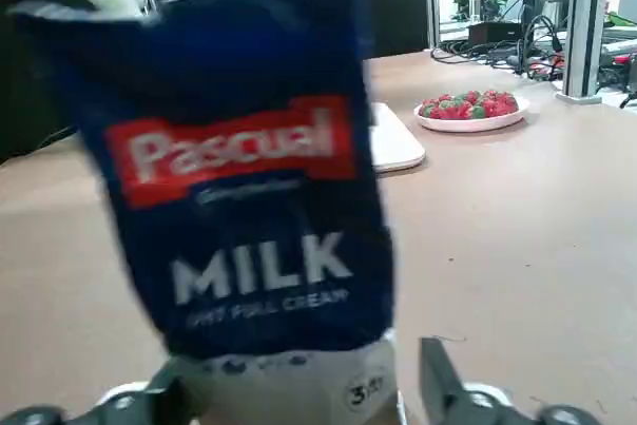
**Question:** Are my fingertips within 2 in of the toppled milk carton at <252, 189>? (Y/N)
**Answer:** N.

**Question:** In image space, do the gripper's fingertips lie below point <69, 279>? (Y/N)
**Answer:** Y.

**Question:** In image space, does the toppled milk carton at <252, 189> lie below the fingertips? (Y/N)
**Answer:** N.

